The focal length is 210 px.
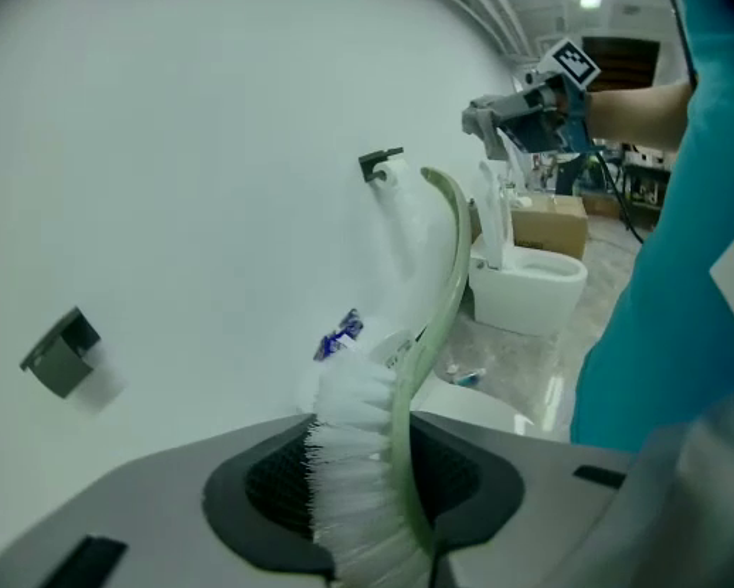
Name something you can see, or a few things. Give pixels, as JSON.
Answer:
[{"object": "toilet brush", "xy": [366, 452]}]

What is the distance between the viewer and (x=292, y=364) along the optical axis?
0.725 m

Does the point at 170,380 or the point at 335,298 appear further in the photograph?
the point at 335,298

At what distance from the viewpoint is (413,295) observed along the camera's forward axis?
1.198m

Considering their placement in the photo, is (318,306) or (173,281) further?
(318,306)

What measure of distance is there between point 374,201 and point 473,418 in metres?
0.856

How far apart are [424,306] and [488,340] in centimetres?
47.7

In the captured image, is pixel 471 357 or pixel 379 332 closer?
pixel 379 332

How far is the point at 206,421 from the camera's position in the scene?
1.682ft

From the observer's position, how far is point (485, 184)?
1043mm

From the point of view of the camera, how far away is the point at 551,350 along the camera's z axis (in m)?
1.044

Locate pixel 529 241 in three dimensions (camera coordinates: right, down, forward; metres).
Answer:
(1.091, -0.368, 1.244)

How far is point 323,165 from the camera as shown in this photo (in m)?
0.673

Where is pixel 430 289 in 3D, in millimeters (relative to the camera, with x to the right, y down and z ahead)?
(398, -29, 1326)

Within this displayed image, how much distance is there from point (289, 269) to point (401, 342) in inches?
16.51

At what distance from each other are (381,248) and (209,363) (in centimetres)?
79.3

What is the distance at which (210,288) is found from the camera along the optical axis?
49.8cm

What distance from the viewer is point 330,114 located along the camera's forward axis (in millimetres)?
645
